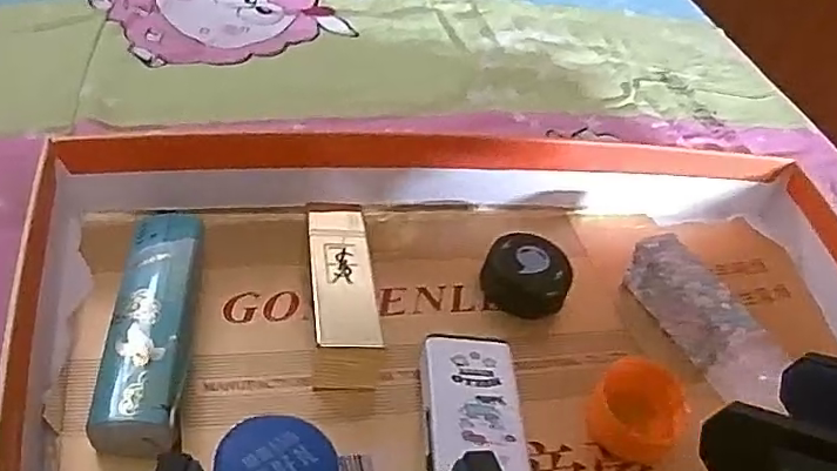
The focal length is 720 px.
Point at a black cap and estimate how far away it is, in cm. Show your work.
Pixel: (526, 274)
Endpoints: (483, 260), (568, 291)
Apparent span = sqrt((568 - 483)**2 + (291 - 260)**2) = 90 px
Physical span ~ 2.9 cm
Distance from the camera = focal length * physical span / apparent span = 720 * 2.9 / 90 = 23.2 cm
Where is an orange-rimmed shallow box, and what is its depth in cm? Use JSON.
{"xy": [31, 290], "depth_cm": 17.9}
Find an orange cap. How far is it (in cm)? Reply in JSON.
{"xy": [638, 405], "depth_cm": 19.5}
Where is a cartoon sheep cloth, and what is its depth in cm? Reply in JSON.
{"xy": [224, 18], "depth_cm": 34.5}
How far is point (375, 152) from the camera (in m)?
0.235
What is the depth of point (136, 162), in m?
0.222
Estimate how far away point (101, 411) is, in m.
0.170
